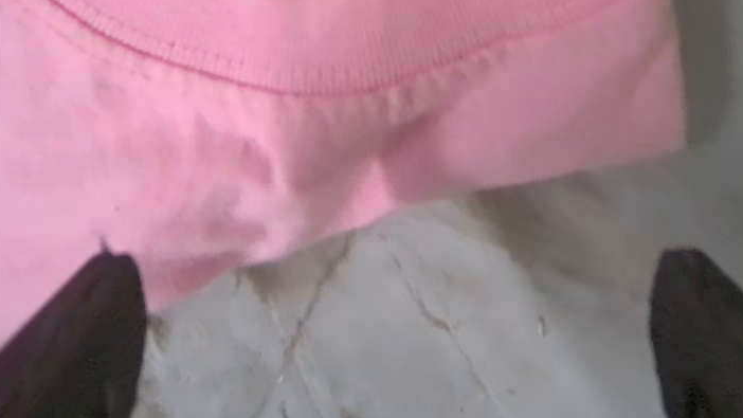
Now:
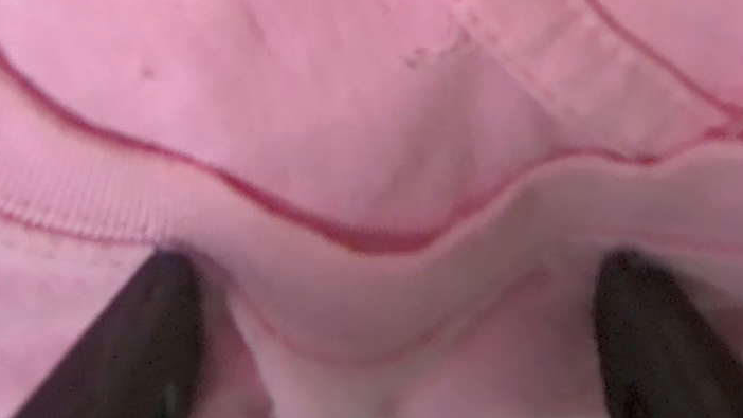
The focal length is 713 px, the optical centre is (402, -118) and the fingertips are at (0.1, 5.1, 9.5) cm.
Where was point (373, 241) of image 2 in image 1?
out of view
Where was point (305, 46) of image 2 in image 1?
out of view
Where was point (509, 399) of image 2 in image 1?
[476, 154]
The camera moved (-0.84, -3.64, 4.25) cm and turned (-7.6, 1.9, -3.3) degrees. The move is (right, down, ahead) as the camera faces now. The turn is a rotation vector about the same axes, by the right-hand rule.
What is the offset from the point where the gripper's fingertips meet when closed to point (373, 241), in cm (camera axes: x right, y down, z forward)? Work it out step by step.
Match in image 1: out of view, so can't triangulate
Estimated depth ≈ 8.7 cm
Right of the camera ≈ -0.4 cm
Down from the camera ≈ 4.1 cm
Offset = (right, down, depth) − fingertips = (-0.4, 4.1, 8.7) − (0.1, 5.1, 9.5) = (-0.5, -1.0, -0.8) cm
Is that point where the fingertips would close? maybe
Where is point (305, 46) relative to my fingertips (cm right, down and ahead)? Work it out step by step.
Match in image 1: out of view, so can't triangulate
Estimated depth ≈ 8.4 cm
Right of the camera = (x − centre x) × depth / focal length = (305 − 402) × 8.4 / 713 = -1.1 cm
Down from the camera = (y − centre y) × depth / focal length = (46 − (-118)) × 8.4 / 713 = 1.9 cm
Offset = (right, down, depth) − fingertips = (-1.1, 1.9, 8.4) − (0.1, 5.1, 9.5) = (-1.2, -3.2, -1.1) cm
Is that point where the fingertips would close? no
